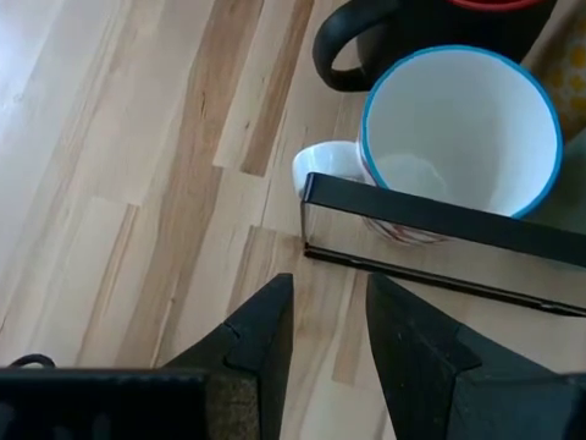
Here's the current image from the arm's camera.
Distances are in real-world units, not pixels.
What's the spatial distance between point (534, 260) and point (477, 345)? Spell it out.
Twenty-three centimetres
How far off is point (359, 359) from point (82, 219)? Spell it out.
Twenty-four centimetres
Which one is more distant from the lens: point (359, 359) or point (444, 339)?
Point (359, 359)
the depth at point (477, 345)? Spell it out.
Seven centimetres
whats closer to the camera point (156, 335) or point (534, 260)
Point (534, 260)
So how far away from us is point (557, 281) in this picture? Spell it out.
Twenty-five centimetres
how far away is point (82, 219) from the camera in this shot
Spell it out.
Thirty-two centimetres
